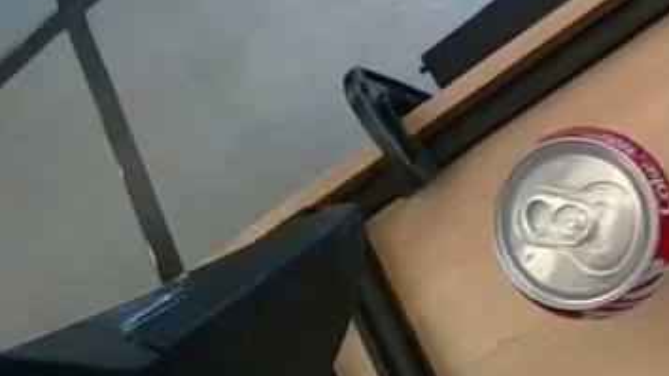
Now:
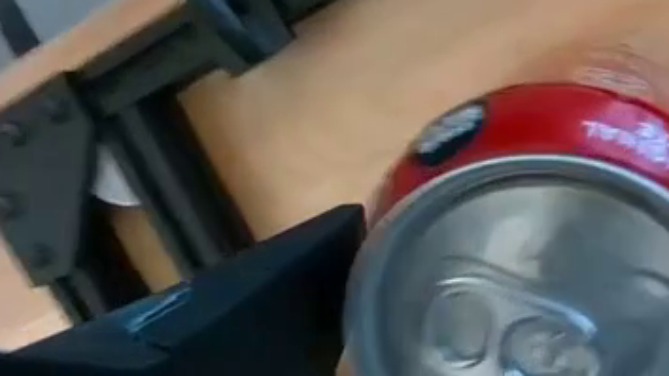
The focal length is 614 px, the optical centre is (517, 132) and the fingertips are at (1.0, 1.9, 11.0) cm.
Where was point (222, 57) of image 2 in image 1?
[401, 189]
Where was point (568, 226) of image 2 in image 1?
[579, 168]
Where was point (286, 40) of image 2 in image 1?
[436, 173]
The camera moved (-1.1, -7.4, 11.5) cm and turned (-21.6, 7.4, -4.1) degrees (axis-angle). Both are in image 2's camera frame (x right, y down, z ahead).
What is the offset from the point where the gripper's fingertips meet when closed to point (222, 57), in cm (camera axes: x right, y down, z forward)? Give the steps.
Same point in image 1: (401, 189)
Lens distortion: small
Corrected for the turn = (401, 189) rotated by (21.6, -7.4, 4.1) degrees = (313, -62)
Parallax in y = -62 - 57 = -119 px
Pixels from centre = -62 - 132 = -194 px
Depth = (focal length × move down - pixels from centre × move ahead) / parallax = (614 × (-7.4) - (-194) × 11.5) / (-119) = (-4543.6 - (-2231)) / (-119) = -2312.6 / (-119) = 19.4 cm
Right of the camera = (x - centre x) × depth / focal length = (222 - 517) × 19.4 / 614 = -9.3 cm
Down from the camera = (y - centre y) × depth / focal length = (57 - 132) × 19.4 / 614 = -2.4 cm
From the fingertips = (right, down, depth) - fingertips = (-9.3, -2.4, 19.4) - (1.0, 1.9, 11.0) = (-10.3, -4.3, 8.4) cm
Between the fingers? no
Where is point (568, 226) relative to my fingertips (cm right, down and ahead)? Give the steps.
Same point in image 1: (579, 168)
Lens distortion: small
Corrected for the turn = (579, 168) rotated by (21.6, -7.4, 4.1) degrees = (505, -68)
Parallax in y = -68 - 226 = -294 px
Pixels from centre = -68 - 132 = -200 px
Depth = (focal length × move down - pixels from centre × move ahead) / parallax = (614 × (-7.4) - (-200) × 11.5) / (-294) = (-4543.6 - (-2300)) / (-294) = -2243.6 / (-294) = 7.6 cm
Right of the camera = (x - centre x) × depth / focal length = (568 - 517) × 7.6 / 614 = 0.6 cm
Down from the camera = (y - centre y) × depth / focal length = (226 - 132) × 7.6 / 614 = 1.2 cm
From the fingertips = (right, down, depth) - fingertips = (0.6, 1.2, 7.6) - (1.0, 1.9, 11.0) = (-0.4, -0.7, -3.4) cm
Between the fingers? no
